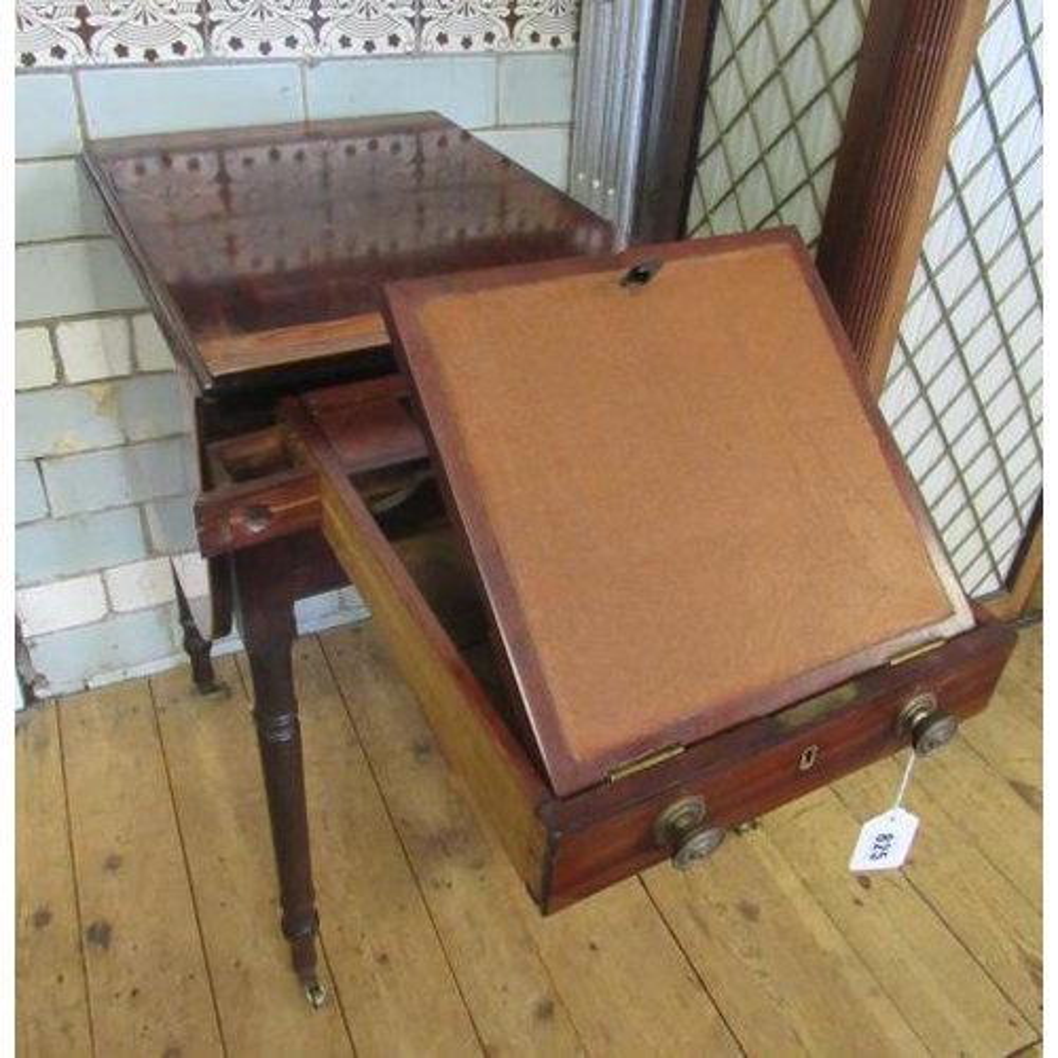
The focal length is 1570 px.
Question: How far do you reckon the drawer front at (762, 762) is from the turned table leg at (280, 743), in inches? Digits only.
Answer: 22.0

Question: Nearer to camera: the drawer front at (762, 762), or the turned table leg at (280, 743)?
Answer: drawer front

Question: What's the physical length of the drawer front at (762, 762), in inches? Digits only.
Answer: 16.2

